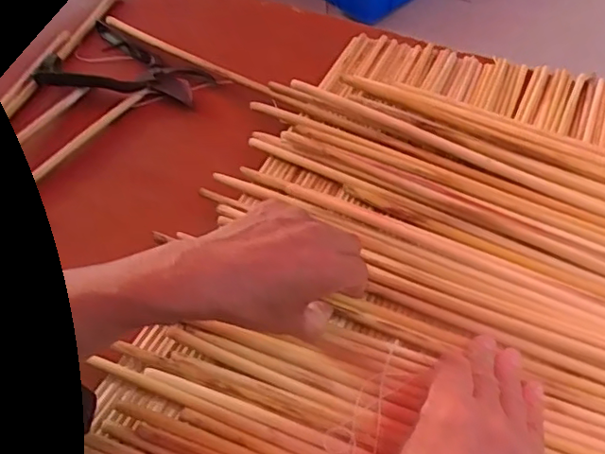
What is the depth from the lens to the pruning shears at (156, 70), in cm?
65.4
